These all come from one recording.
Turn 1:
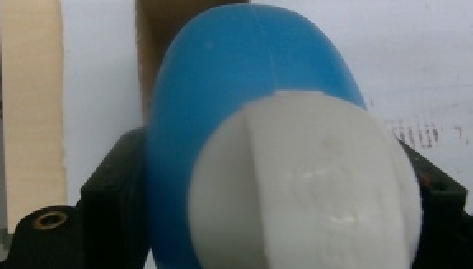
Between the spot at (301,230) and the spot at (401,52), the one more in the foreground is the spot at (301,230).
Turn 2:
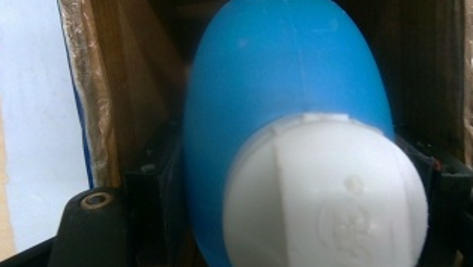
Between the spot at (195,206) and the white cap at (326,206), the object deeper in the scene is the spot at (195,206).
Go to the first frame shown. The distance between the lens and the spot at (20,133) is 46.0 cm.
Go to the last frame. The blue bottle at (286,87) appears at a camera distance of 6.9 cm.
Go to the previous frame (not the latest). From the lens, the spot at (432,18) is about 49.3 cm away.
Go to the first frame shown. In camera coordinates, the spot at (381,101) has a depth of 48.1 cm.
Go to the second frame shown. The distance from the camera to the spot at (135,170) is 7.1 cm.
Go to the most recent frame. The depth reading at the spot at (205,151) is 7.6 cm.
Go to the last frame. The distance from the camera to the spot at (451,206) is 6.9 cm.
